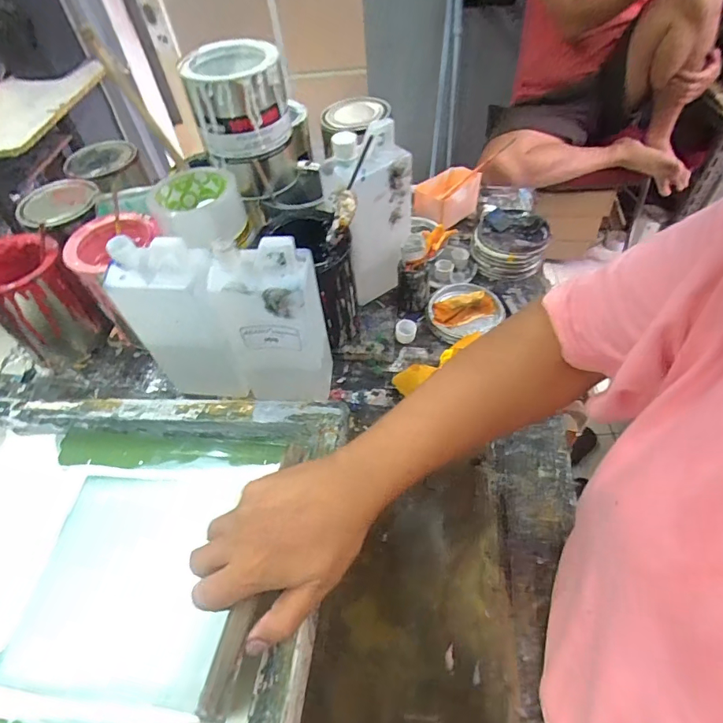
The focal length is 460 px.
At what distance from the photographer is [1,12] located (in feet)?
4.489

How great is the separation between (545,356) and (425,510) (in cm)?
20.9

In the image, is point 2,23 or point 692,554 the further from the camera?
point 2,23

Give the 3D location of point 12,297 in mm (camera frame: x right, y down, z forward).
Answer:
(-401, -74, 528)

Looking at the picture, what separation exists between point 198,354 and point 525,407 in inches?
13.73

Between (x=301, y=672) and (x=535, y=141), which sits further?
(x=535, y=141)

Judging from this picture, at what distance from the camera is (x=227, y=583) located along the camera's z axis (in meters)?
0.313

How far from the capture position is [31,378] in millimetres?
620

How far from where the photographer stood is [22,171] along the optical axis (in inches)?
56.14

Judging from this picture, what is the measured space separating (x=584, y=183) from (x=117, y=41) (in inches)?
68.36

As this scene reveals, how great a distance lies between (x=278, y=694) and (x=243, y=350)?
30.9 centimetres

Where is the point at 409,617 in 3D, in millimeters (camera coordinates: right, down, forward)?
(55, 296, 535)

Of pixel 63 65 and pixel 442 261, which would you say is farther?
pixel 63 65

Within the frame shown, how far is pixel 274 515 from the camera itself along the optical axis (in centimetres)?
33.0

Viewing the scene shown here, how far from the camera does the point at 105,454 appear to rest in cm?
52.3

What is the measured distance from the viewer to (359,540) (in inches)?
12.99

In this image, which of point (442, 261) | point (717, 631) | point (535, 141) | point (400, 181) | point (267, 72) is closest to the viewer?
point (717, 631)

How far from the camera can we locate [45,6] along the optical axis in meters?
1.431

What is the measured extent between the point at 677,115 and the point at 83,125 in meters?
2.010

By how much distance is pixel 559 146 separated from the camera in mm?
1403

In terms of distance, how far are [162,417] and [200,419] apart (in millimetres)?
44

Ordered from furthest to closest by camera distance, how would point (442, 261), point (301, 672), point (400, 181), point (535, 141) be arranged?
point (535, 141)
point (442, 261)
point (400, 181)
point (301, 672)

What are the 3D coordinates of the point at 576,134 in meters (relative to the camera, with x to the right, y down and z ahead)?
(0.724, -0.765, 1.543)
